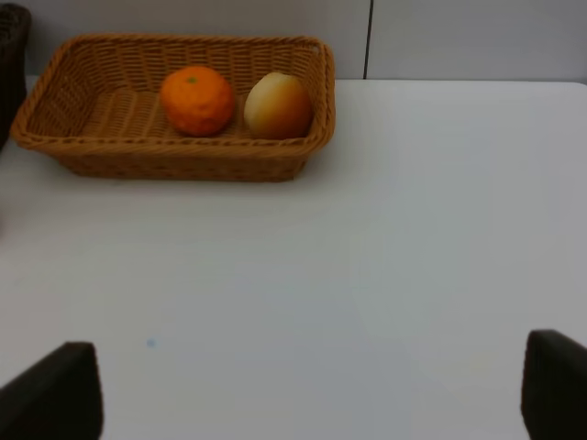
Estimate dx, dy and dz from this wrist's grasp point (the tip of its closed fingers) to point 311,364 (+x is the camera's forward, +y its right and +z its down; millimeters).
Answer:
(297, 10, 75)

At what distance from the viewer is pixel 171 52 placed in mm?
633

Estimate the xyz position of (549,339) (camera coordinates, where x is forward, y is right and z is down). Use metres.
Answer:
(0.109, 0.050, 0.023)

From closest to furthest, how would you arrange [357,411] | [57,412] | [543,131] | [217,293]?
[57,412], [357,411], [217,293], [543,131]

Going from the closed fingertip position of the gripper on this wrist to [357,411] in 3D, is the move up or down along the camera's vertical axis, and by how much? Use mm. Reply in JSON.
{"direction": "down", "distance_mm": 101}

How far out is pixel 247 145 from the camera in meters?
0.500

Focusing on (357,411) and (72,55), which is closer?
(357,411)

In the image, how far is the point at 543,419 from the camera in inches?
4.33

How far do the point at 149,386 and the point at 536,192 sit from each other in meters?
0.398

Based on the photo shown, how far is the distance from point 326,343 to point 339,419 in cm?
6.1

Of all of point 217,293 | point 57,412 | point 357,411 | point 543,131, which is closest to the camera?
point 57,412

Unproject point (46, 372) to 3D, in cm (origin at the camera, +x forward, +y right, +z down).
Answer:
(10.1, -4.4, 2.7)

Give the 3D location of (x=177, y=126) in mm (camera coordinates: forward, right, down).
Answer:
(576, -119, -101)

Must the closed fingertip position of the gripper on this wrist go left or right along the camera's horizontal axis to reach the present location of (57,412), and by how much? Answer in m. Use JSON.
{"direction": "left", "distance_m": 0.047}

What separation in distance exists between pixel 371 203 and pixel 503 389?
8.15 inches

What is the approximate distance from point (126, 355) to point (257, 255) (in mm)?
137

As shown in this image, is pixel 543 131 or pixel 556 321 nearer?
pixel 556 321

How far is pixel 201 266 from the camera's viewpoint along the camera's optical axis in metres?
0.484

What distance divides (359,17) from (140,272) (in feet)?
1.241

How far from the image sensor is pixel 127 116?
62.3 cm

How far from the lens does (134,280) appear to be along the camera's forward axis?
18.65 inches

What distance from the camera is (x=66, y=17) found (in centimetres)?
64.8

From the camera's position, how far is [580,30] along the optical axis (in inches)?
24.92

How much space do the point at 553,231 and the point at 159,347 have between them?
0.361 m

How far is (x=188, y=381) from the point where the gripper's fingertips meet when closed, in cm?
31.2

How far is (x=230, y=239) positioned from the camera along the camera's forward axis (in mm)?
505

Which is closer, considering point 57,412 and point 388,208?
point 57,412
